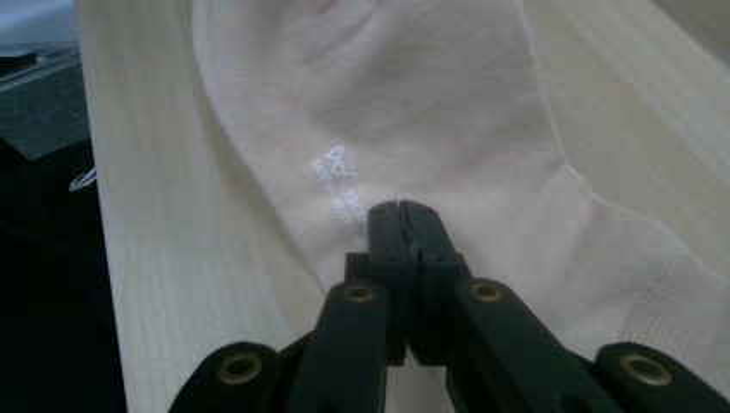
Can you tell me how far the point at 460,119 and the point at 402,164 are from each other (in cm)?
2.3

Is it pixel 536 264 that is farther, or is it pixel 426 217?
pixel 536 264

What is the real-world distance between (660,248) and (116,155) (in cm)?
18.5

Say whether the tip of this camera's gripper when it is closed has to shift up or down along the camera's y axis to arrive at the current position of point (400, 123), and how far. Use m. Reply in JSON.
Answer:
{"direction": "up", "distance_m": 0.032}

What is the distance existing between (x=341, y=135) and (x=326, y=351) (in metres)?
0.077

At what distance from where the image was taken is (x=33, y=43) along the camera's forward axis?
1.021m

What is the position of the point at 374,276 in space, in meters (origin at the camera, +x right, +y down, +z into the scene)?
(0.002, 0.013, 0.072)

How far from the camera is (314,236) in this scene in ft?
0.337

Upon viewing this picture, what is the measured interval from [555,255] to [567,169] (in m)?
0.026

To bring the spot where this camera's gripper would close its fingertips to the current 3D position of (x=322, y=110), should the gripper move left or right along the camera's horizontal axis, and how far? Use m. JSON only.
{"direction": "left", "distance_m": 0.022}

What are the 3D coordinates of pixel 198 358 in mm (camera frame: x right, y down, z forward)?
(-48, 45, 109)

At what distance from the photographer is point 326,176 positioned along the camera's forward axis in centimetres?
10.9

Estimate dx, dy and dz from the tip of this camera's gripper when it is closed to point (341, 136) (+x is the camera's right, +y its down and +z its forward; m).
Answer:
(-0.016, -0.028, 0.005)

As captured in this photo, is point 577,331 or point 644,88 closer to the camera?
point 577,331

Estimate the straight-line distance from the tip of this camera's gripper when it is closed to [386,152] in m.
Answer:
0.023

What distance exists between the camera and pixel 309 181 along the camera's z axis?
10.9 cm

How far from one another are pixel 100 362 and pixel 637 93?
257mm

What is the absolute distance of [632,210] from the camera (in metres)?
0.115

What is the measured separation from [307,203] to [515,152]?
0.202ft

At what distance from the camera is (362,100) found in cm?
11.8

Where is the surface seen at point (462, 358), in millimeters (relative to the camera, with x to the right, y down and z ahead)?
(17, 27, 66)

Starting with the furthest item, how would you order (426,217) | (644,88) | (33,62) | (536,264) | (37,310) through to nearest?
1. (33,62)
2. (37,310)
3. (644,88)
4. (536,264)
5. (426,217)

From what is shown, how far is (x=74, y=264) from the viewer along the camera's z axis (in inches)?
7.80

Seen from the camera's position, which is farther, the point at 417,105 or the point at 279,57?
the point at 279,57

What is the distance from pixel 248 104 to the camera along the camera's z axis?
136 millimetres

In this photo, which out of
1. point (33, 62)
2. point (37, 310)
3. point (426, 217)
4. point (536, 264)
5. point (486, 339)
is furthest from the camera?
point (33, 62)

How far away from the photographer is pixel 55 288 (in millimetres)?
193
